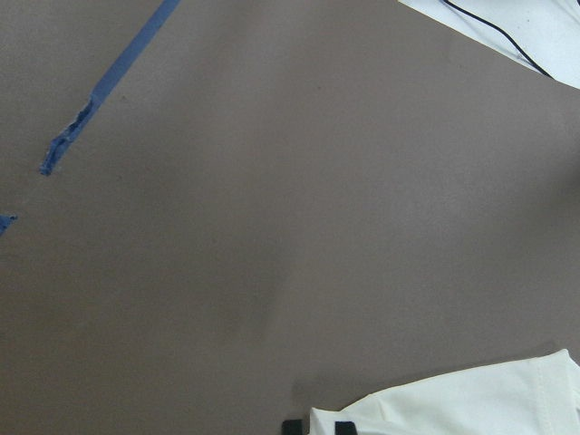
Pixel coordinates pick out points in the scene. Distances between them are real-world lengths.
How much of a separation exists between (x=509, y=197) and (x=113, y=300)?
270mm

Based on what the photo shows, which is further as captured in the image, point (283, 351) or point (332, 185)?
point (332, 185)

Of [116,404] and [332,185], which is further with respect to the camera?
[332,185]

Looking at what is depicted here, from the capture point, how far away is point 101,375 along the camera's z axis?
0.211 meters

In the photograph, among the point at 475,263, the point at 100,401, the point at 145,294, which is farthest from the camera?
the point at 475,263

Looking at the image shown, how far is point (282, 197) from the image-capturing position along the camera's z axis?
26.6 cm

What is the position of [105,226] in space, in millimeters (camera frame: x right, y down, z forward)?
(-104, 3, 236)

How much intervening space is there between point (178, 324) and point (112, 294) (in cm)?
3.8

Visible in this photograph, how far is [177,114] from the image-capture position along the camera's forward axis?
0.885 ft

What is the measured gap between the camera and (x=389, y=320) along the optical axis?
252mm

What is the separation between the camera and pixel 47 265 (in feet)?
0.732

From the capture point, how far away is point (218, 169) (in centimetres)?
26.3

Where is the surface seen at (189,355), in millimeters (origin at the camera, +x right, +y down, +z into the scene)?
(-53, 72, 223)

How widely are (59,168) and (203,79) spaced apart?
107 mm

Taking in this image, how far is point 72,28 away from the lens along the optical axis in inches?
10.83

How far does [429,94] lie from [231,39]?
0.499 ft

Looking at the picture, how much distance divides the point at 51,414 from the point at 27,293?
0.061 meters

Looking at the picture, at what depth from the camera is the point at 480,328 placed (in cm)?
26.3

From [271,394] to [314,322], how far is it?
0.046 meters

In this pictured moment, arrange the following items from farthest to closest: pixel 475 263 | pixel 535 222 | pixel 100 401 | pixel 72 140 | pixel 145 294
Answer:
pixel 535 222, pixel 475 263, pixel 72 140, pixel 145 294, pixel 100 401

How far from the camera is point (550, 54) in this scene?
528 millimetres

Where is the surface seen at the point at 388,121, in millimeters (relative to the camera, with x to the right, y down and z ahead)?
(70, -71, 303)

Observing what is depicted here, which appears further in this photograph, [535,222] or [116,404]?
[535,222]
